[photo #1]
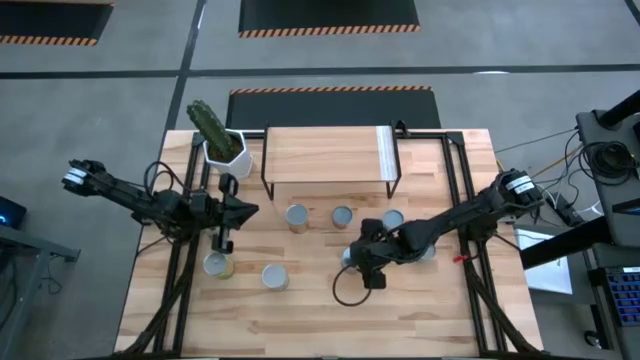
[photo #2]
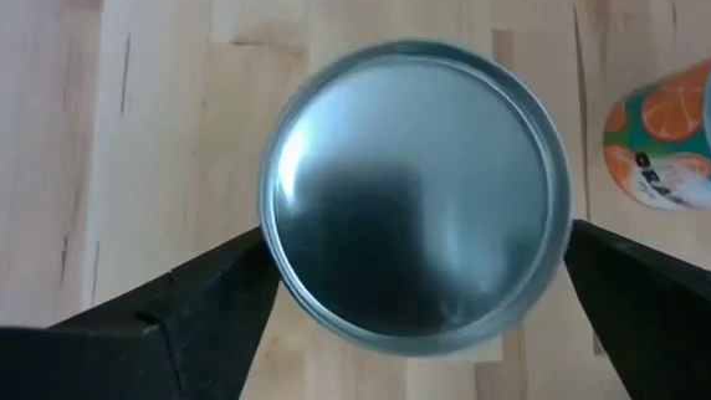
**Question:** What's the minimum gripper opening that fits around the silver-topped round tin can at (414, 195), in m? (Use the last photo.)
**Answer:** Maybe 0.071 meters.

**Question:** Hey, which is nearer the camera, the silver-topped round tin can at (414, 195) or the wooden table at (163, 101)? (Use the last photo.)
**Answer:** It looks like the silver-topped round tin can is nearer.

